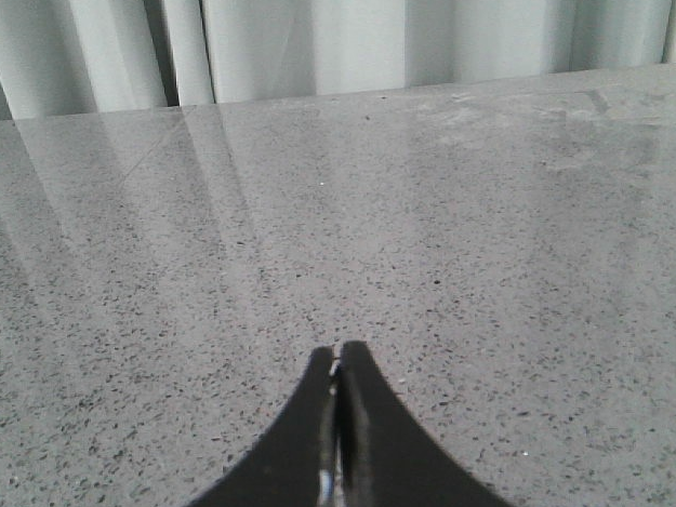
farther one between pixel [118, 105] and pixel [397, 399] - Pixel [118, 105]
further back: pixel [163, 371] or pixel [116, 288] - Pixel [116, 288]
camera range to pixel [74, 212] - 40 centimeters
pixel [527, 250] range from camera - 29 centimeters
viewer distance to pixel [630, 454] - 18 centimeters
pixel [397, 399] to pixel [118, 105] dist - 66 centimeters
